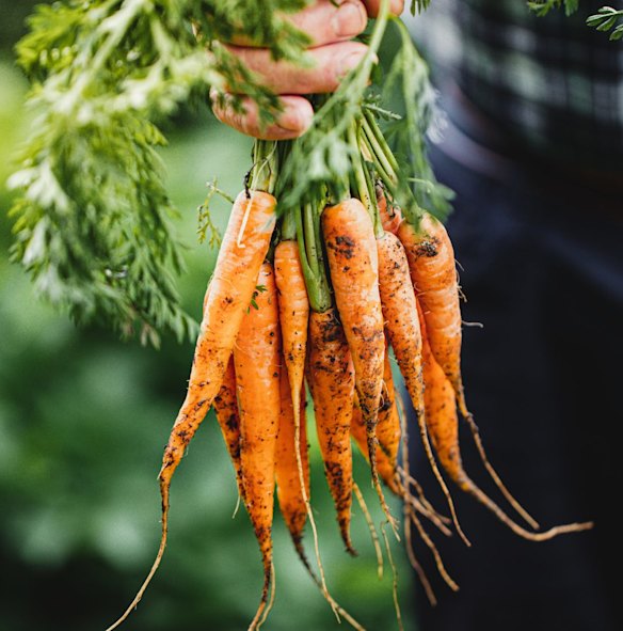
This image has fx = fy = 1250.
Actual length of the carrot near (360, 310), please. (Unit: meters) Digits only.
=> 0.126
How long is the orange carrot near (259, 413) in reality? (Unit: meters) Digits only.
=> 0.149
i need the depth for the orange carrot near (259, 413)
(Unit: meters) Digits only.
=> 0.513
